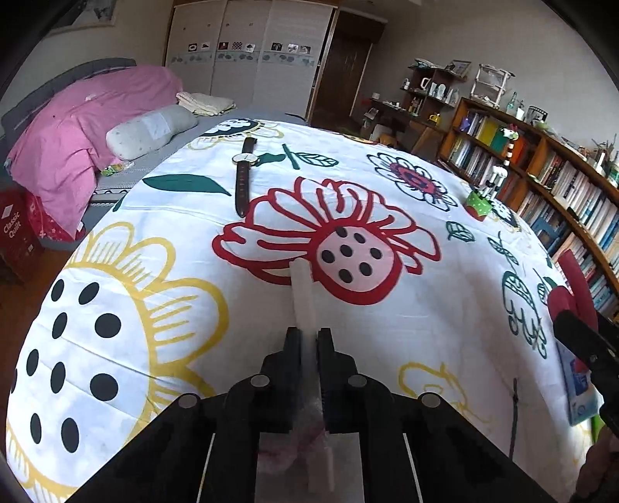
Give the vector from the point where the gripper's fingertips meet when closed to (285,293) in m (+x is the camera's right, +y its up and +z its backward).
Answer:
(-0.016, 0.022, -0.017)

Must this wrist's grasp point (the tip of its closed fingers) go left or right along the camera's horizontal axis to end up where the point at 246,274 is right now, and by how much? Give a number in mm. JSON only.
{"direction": "left", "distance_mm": 42}

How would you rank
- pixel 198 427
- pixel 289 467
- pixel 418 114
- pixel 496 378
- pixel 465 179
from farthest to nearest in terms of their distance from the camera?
1. pixel 418 114
2. pixel 465 179
3. pixel 496 378
4. pixel 289 467
5. pixel 198 427

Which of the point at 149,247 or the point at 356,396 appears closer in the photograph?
the point at 356,396

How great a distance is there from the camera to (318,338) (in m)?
0.113

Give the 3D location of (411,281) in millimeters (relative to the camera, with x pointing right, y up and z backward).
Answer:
(79, -7, -177)

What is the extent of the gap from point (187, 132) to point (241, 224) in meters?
1.495

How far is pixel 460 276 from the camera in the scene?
0.198 metres

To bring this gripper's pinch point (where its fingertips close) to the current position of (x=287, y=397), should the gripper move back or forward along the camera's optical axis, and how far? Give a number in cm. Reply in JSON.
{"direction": "back", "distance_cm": 5.7}

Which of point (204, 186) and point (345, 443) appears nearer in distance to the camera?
point (345, 443)

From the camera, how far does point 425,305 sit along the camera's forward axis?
165mm

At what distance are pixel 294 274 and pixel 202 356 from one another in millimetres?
76

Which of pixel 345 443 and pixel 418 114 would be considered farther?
pixel 418 114

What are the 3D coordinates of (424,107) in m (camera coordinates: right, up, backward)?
(1.037, 1.512, -1.619)

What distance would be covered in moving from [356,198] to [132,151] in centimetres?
119.7

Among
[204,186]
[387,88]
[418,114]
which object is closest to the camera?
[204,186]

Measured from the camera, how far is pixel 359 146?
0.370m

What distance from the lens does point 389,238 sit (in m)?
0.206

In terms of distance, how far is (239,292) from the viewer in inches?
5.54

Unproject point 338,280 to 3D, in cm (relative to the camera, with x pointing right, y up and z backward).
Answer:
(1.9, -0.5, -16.3)

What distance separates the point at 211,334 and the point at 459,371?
0.162 metres

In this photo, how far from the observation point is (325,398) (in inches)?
2.91

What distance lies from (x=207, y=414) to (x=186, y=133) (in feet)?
5.283

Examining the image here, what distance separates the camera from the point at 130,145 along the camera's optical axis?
30.96 inches

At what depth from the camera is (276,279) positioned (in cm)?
15.3

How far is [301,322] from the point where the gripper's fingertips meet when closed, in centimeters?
0.9

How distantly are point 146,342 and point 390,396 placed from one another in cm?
12.3
